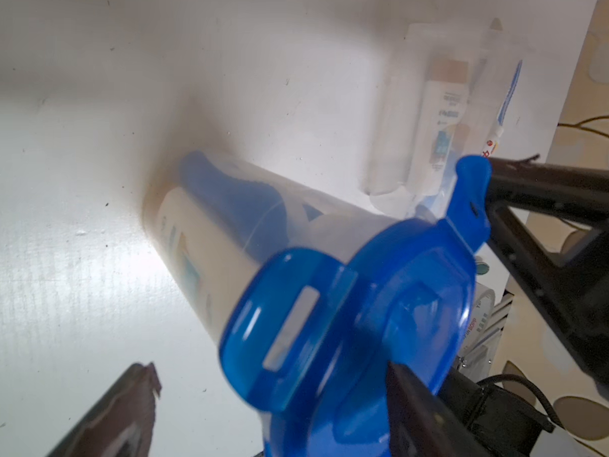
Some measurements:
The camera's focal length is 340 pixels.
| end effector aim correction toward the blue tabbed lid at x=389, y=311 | Right 1.3 inches, up 0.8 inches. |
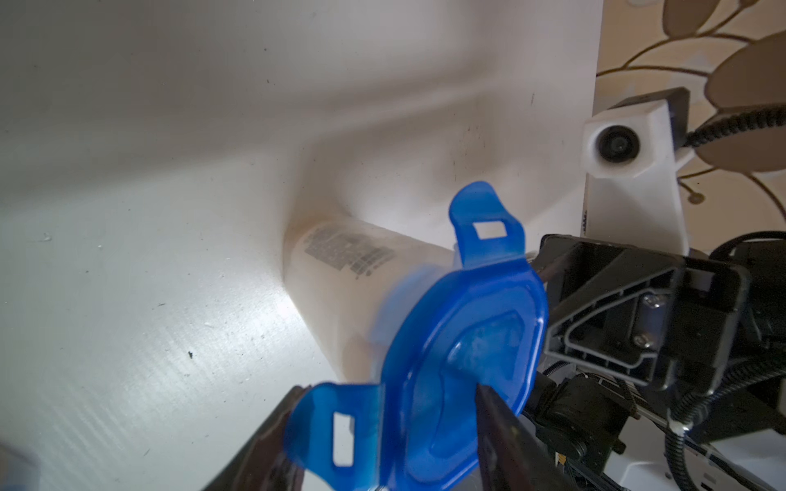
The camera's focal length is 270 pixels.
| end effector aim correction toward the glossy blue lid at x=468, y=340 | Right 1.0 inches, up 0.9 inches. |
